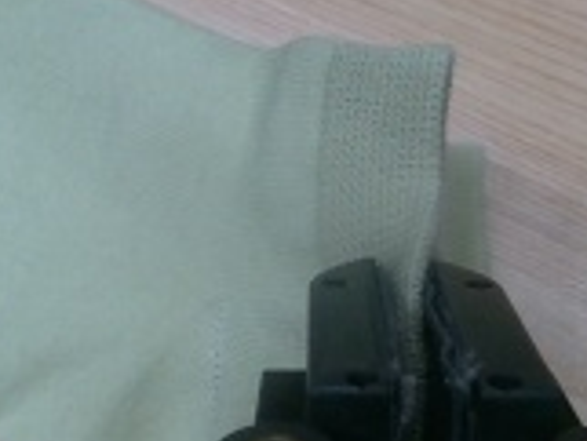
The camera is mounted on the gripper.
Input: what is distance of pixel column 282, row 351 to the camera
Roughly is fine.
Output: 4 in
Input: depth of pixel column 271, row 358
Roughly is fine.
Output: 4 in
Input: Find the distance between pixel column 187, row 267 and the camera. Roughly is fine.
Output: 5 in
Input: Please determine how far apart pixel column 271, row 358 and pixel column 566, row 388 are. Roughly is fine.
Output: 3 in
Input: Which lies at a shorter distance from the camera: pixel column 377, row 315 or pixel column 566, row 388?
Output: Pixel column 377, row 315
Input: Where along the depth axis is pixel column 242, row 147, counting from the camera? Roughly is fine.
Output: 5 in
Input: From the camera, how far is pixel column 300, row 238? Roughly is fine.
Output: 4 in
